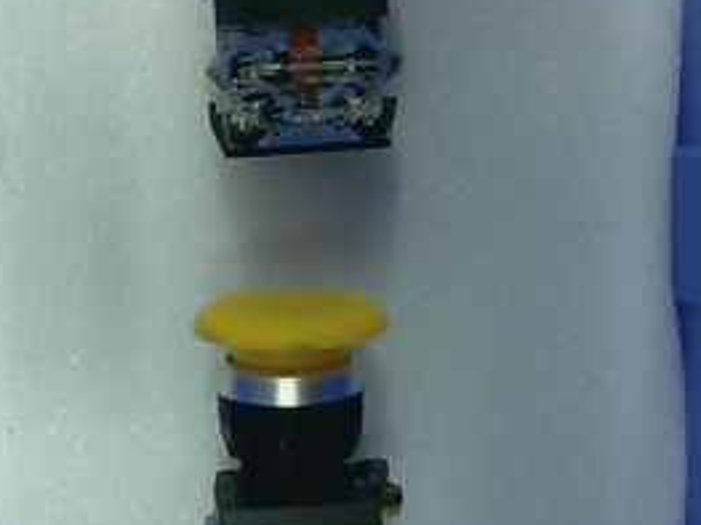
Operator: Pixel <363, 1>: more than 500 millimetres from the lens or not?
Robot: no
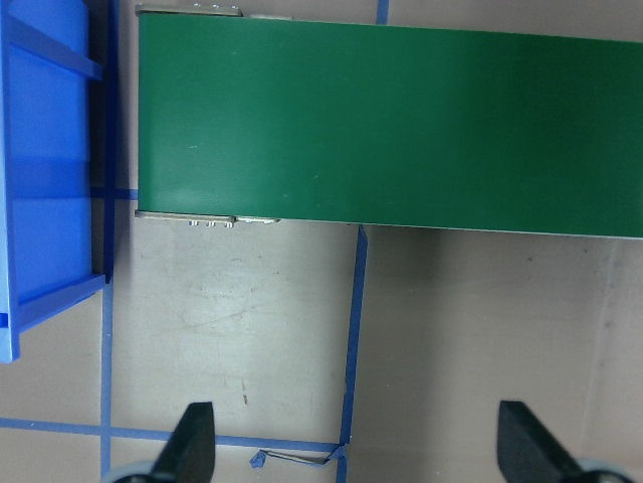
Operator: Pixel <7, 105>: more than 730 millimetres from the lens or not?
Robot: no
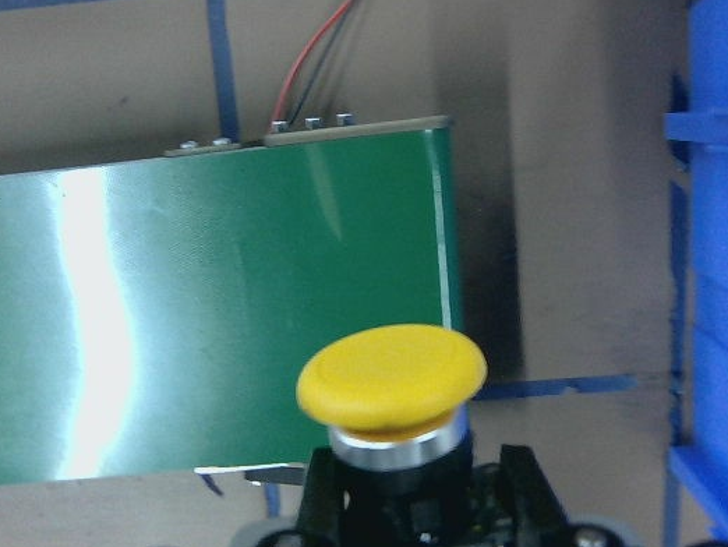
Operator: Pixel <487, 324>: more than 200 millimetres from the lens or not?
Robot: yes
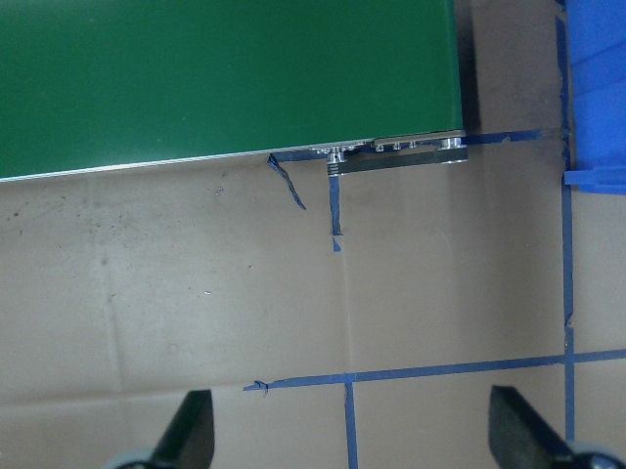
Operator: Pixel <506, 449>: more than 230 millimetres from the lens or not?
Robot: no
